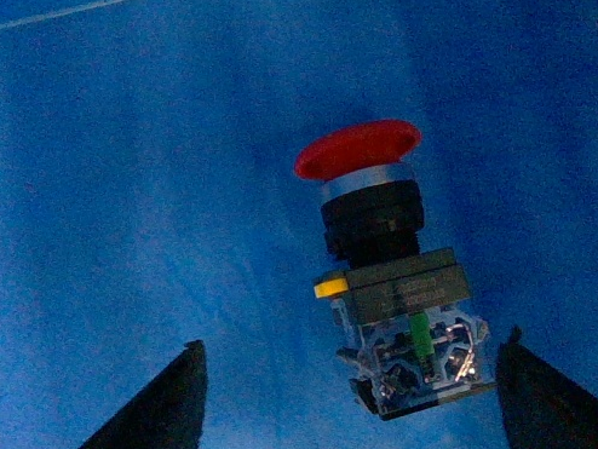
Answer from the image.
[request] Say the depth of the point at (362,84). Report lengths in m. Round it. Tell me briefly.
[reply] 0.19 m or so.
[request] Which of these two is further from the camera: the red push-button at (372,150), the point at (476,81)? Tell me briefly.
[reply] I think the point at (476,81).
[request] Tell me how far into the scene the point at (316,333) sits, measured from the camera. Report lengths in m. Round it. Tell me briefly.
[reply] 0.17 m from the camera.
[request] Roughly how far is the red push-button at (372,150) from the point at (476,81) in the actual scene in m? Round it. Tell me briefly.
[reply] I get 0.07 m.
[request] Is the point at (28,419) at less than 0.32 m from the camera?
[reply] Yes.
